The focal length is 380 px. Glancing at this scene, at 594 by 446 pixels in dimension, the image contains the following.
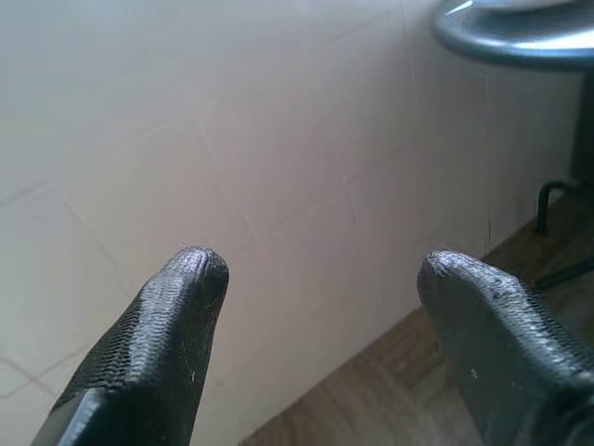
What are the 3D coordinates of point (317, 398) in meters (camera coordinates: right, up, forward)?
(0.042, -0.411, 0.879)

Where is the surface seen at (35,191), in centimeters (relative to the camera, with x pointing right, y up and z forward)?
(-32.5, 3.7, 46.1)

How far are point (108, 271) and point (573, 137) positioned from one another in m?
1.14

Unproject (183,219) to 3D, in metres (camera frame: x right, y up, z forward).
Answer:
(-0.175, 0.004, 0.566)

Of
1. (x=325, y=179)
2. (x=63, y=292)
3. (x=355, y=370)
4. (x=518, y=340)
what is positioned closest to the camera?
(x=518, y=340)

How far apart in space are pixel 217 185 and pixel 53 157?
21.1cm

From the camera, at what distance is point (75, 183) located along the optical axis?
18.80 inches

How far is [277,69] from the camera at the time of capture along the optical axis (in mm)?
542

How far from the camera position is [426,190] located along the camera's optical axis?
0.82 metres

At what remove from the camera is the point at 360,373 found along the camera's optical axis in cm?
89.3

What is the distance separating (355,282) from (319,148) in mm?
334

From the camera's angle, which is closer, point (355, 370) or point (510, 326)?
point (510, 326)

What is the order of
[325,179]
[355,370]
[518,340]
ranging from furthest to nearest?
[355,370]
[325,179]
[518,340]

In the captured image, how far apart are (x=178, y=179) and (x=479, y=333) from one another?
0.52 m

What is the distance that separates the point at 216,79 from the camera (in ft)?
1.67

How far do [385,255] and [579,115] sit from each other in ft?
2.14

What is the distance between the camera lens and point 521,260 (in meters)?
0.97

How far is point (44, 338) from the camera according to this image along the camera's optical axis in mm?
541

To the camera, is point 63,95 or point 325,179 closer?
point 63,95

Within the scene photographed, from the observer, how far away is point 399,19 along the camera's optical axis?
60.6 centimetres

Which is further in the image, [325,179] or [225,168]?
[325,179]

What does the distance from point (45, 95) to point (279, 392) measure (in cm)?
72.2

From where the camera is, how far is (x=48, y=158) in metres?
0.45
